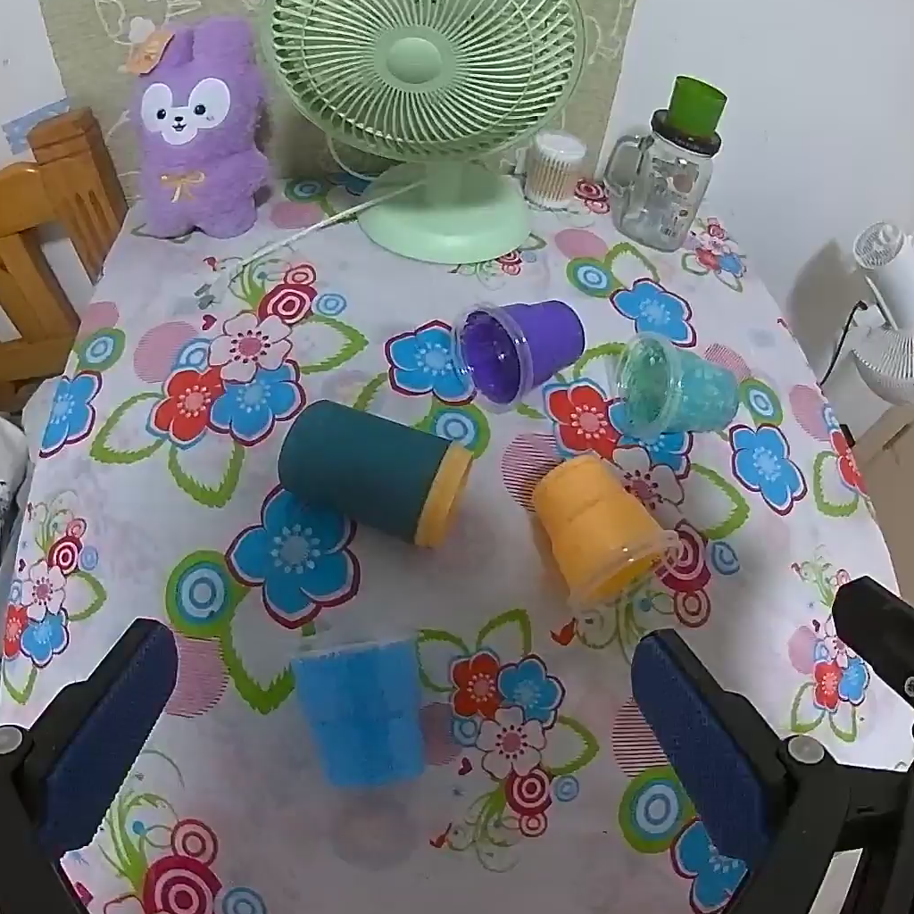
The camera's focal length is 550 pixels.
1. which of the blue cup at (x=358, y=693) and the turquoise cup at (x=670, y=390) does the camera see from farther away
turquoise cup
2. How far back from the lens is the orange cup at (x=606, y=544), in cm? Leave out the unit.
28.3
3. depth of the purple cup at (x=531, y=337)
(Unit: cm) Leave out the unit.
35.7
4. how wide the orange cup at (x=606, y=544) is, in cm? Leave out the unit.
5.9
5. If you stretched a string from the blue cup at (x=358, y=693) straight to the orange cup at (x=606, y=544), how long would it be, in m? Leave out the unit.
0.152
